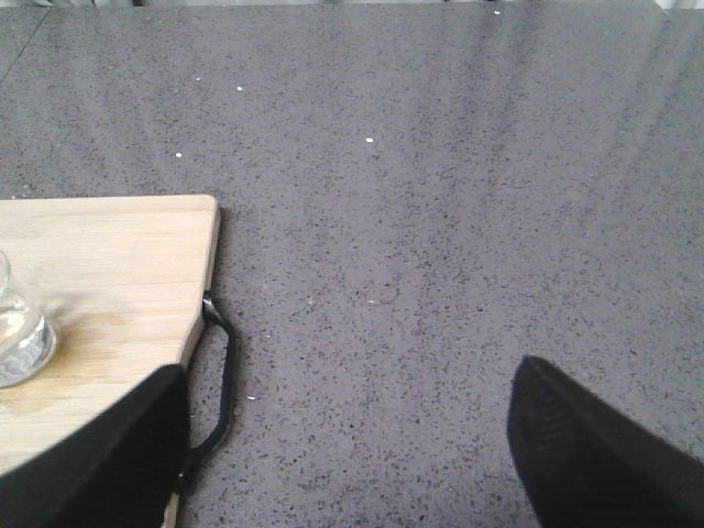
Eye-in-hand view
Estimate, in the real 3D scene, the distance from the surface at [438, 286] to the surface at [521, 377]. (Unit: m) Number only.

0.237

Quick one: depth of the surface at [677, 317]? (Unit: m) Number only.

0.332

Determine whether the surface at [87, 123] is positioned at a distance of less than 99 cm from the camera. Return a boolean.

True

